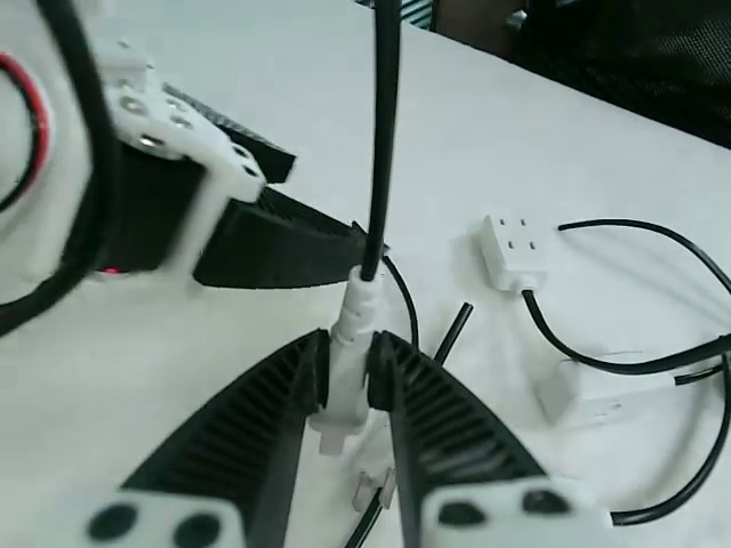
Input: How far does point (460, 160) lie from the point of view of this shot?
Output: around 36.5 cm
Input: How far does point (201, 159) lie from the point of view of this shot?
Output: around 11.2 cm
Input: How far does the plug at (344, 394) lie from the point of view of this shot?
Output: around 13.5 cm
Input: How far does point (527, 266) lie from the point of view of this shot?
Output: around 26.3 cm
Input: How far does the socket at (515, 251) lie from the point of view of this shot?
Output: around 27.0 cm
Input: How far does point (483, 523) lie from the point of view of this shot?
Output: around 7.1 cm
